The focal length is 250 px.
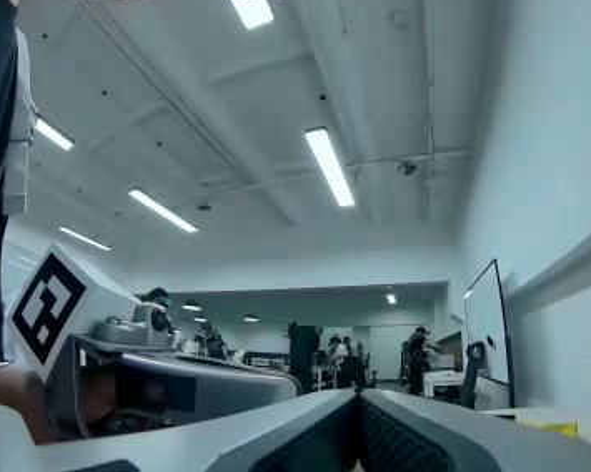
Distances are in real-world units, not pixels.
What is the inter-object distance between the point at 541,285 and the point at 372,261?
2.705 m

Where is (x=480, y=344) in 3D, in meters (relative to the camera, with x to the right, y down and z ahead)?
(1.516, 0.916, 1.603)

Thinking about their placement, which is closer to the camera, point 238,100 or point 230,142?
point 238,100

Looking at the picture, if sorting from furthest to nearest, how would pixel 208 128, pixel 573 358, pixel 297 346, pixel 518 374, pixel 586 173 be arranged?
pixel 297 346 → pixel 208 128 → pixel 518 374 → pixel 573 358 → pixel 586 173

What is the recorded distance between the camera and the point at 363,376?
408.7 cm

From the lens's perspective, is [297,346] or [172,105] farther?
[297,346]

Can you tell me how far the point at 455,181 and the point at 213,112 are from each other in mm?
2929

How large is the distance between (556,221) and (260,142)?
3.061 meters

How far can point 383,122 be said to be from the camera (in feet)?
7.979

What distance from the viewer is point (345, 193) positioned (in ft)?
9.345

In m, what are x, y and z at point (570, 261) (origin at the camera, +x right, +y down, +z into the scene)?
(1.341, 0.094, 0.773)

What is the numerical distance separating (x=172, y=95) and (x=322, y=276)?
10.307 ft

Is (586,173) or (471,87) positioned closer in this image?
(586,173)

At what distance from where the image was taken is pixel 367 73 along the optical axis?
79.35 inches

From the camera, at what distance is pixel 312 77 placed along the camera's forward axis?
87.68 inches

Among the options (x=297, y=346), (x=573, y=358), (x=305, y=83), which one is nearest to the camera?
(x=573, y=358)

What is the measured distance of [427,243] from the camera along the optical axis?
11.563ft

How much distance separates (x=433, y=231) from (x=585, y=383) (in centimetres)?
318.4

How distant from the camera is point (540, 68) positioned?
75.2cm

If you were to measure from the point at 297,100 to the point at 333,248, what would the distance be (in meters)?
2.393

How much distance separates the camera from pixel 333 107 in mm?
2251

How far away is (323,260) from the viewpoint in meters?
4.147

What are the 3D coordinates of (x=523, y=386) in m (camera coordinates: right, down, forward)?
(1.754, 1.203, 1.242)
